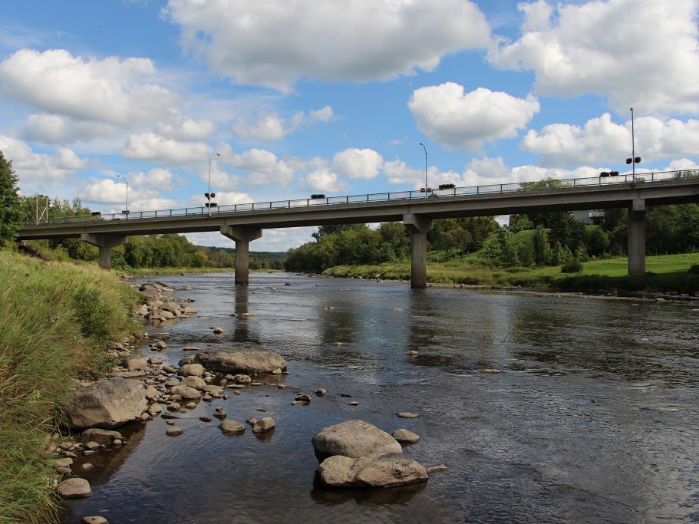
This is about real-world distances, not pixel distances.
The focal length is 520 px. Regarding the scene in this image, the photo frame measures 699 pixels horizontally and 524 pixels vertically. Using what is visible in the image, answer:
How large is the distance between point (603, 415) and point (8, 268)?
21152 mm

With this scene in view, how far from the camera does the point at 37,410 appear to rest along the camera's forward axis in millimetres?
8861

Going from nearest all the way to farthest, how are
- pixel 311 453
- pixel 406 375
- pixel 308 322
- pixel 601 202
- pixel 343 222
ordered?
1. pixel 311 453
2. pixel 406 375
3. pixel 308 322
4. pixel 601 202
5. pixel 343 222

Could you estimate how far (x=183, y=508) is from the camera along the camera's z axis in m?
7.52

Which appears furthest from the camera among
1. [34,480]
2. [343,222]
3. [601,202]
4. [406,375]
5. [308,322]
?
[343,222]

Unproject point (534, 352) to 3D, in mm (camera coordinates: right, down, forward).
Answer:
(7245, 3553, 20470)

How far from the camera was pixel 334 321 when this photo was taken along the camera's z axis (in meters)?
31.0

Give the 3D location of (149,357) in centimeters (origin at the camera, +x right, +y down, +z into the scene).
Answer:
(-691, 331, 1769)

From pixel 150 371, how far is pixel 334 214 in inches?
2229

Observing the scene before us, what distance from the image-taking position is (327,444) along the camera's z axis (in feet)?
30.4

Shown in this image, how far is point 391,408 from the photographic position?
41.0ft

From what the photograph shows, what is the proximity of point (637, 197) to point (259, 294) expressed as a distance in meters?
41.3

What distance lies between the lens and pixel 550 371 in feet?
55.4

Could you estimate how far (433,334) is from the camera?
25.1 m

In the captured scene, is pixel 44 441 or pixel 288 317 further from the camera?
pixel 288 317

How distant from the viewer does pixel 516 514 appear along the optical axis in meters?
7.55

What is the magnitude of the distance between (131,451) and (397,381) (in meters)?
7.91

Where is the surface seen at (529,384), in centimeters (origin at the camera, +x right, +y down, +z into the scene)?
(517, 354, 1504)

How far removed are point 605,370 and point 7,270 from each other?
2149 cm

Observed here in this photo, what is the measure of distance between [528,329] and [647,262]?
58.1 metres

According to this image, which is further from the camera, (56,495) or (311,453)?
(311,453)

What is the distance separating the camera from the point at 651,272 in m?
57.3

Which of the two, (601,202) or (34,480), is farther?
(601,202)
